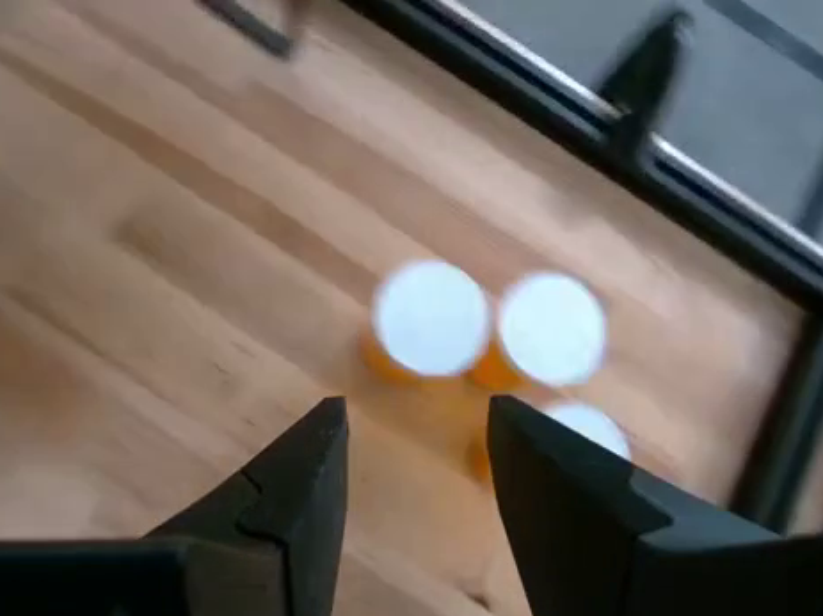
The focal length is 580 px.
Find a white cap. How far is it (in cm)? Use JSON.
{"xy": [429, 302], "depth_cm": 22.4}
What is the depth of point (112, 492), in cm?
25.3
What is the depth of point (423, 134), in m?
0.316
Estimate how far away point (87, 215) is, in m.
0.277
